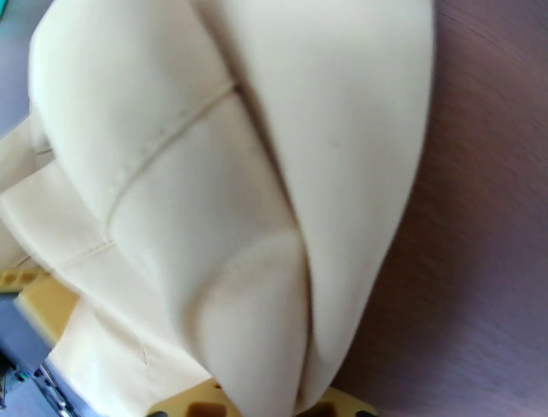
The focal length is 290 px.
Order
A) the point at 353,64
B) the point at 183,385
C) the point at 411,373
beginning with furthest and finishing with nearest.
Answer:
the point at 183,385, the point at 411,373, the point at 353,64

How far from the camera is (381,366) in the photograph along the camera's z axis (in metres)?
0.075

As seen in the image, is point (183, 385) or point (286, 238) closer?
point (286, 238)

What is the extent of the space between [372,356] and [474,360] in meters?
0.034

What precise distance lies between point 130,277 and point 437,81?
0.101 metres

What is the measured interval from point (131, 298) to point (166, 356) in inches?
1.00

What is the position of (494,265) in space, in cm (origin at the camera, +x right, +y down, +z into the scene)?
(5.5, 0.9, 5.1)

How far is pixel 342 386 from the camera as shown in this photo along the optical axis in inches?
3.31

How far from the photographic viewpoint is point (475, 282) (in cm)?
5.5

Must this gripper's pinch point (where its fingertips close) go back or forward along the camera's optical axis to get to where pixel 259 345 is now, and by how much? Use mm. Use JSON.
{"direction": "back", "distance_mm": 35}

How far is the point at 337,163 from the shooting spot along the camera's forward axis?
0.165ft

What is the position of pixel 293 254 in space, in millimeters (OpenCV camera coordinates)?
(5, 5, 55)

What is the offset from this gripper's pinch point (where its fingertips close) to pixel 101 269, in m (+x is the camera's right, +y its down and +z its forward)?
(-0.062, -0.034, 0.001)

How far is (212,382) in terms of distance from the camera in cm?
7.3

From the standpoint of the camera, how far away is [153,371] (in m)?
0.100

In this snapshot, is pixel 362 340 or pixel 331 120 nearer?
pixel 331 120

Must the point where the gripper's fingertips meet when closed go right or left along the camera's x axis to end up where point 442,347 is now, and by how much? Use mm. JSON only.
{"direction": "right", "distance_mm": 47}

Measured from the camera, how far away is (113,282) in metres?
0.091

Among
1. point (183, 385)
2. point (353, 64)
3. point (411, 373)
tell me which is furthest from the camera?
point (183, 385)

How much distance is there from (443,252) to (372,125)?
0.110ft

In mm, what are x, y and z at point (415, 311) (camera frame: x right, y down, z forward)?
(38, 22, 65)

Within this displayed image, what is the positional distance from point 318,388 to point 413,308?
1.31 inches

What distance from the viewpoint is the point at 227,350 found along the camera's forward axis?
5.7 centimetres

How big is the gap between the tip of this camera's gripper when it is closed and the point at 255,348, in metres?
0.043

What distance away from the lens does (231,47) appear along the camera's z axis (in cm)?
5.0

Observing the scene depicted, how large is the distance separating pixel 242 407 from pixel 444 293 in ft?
0.190

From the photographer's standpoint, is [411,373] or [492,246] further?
[411,373]
